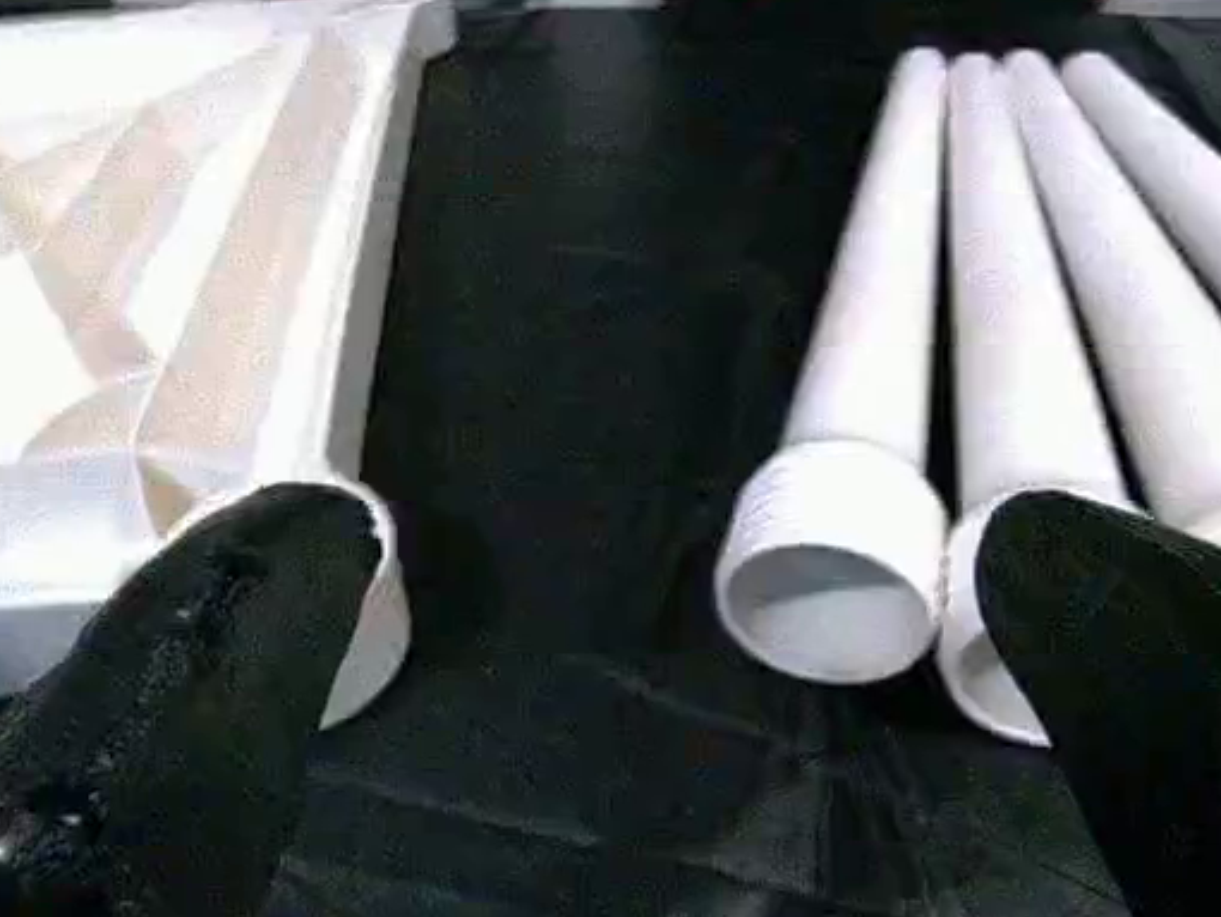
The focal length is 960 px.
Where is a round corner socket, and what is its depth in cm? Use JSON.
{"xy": [791, 602], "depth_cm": 25.1}
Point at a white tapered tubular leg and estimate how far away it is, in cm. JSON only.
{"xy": [851, 621], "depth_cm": 24.6}
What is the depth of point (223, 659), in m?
0.070
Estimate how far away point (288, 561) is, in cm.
8.2
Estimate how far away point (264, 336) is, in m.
0.346
